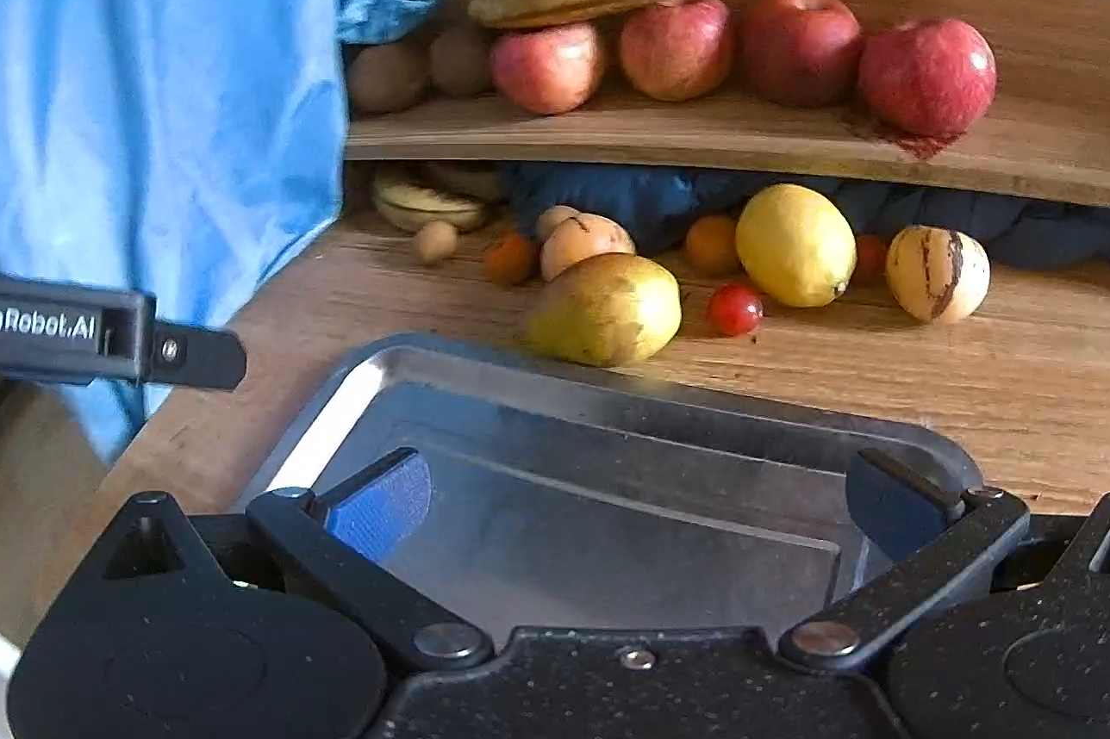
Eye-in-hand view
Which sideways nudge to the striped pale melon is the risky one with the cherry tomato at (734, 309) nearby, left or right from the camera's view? left
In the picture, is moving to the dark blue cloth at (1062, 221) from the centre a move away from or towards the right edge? towards
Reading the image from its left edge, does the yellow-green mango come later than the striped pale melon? no
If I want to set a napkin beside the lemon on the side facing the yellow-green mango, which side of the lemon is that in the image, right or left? left
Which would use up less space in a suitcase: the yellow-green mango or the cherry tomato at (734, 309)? the cherry tomato
